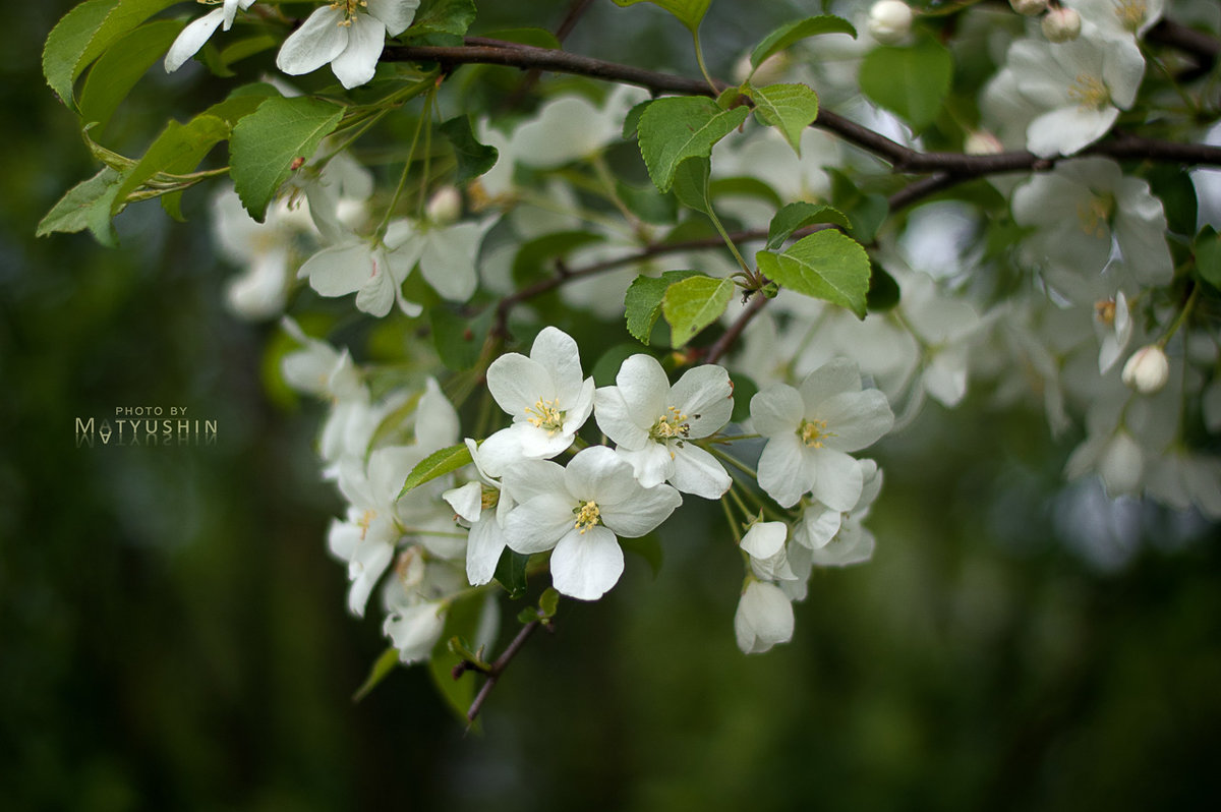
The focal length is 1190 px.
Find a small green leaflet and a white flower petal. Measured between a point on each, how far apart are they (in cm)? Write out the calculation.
Small green leaflet: pixel (276, 146), depth ~ 25.8 cm
White flower petal: pixel (586, 563), depth ~ 25.9 cm
Gap across the image ~ 11.3 cm
Depth gap = 25.9 - 25.8 = 0.1 cm
Distance = sqrt(gap across the image**2 + depth gap**2) = sqrt(11.3**2 + 0.1**2) = 11.3 cm
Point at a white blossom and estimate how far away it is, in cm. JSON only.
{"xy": [582, 517], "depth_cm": 25.8}
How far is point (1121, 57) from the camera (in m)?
0.30
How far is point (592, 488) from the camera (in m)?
0.25
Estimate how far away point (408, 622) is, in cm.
30.9
